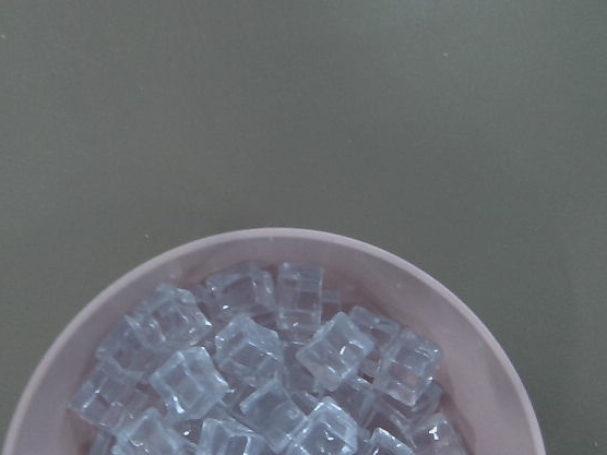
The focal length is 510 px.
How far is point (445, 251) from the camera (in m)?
0.290
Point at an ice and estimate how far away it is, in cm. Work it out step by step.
Location: (334, 355)
Edge pixels: (313, 375), (358, 330)
Apparent span = √((358 - 313)² + (375 - 330)²) = 64 px
Actual span ≈ 2.8 cm
Depth = focal length × actual span / apparent span = 510 × 2.8 / 64 = 22.3 cm
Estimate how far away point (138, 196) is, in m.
0.287
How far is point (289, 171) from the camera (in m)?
0.291
